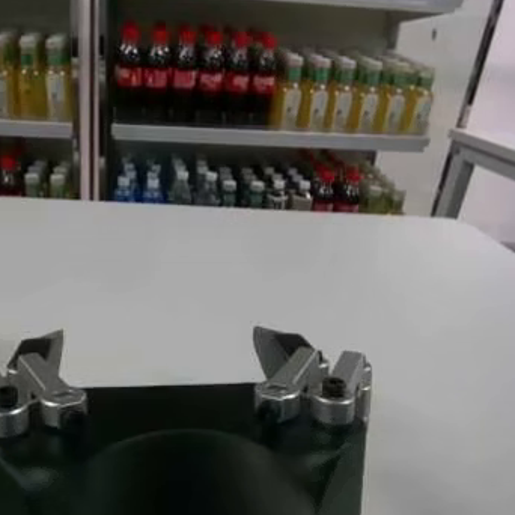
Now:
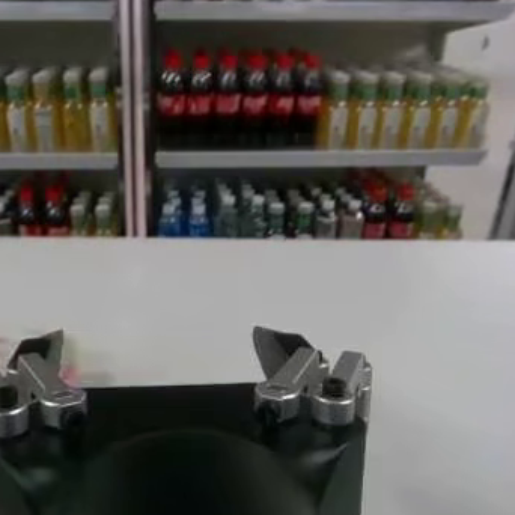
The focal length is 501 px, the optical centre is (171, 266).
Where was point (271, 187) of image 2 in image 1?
[225, 164]
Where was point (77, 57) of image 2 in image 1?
[34, 23]
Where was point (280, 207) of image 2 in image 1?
[233, 184]
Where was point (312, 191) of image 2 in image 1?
[265, 171]
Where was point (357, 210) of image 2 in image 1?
[307, 190]
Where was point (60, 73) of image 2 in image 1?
[17, 37]
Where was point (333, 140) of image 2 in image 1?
[286, 121]
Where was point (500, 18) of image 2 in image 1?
[447, 12]
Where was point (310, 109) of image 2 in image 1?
[265, 89]
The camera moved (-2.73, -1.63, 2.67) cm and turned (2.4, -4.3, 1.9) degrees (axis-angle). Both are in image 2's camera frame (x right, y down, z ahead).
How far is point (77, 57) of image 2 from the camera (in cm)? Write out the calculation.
Match in image 1: (34, 23)
Lens distortion: small
Corrected for the turn = (34, 23) rotated by (-2.4, 4.3, -1.9) degrees = (69, 56)
Parallax in x = 69 − 77 = -8 px, too small to triangulate
Estimated depth ≈ 152.0 cm
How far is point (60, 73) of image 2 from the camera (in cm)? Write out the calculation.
Match in image 1: (17, 37)
Lens distortion: small
Corrected for the turn = (17, 37) rotated by (-2.4, 4.3, -1.9) degrees = (53, 71)
Parallax in x = 53 − 60 = -7 px, too small to triangulate
Estimated depth ≈ 133.4 cm
